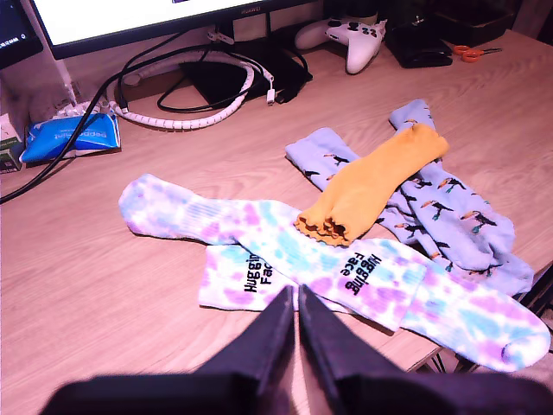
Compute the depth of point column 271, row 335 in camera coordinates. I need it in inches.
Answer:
About 3.8 inches
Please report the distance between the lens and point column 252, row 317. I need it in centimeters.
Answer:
About 35.4 centimeters
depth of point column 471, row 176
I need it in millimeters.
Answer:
About 483 millimeters
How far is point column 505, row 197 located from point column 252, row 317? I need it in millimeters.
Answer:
About 324 millimeters
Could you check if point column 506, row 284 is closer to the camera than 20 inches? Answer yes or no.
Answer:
Yes
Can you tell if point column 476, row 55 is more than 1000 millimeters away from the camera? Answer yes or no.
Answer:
No
